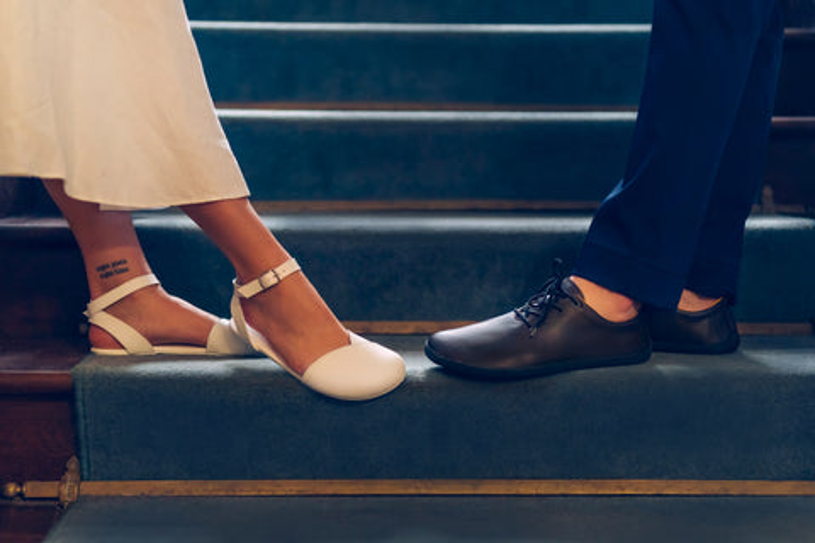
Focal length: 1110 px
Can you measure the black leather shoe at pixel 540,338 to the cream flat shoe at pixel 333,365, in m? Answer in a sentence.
Between the black leather shoe at pixel 540,338 and the cream flat shoe at pixel 333,365, the distance is 0.25 metres.
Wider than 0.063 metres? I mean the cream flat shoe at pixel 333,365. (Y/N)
Y
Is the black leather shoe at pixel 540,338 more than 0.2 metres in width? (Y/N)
N
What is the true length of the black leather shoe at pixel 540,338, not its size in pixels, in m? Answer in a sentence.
The maximum extent of the black leather shoe at pixel 540,338 is roughly 0.27 metres.
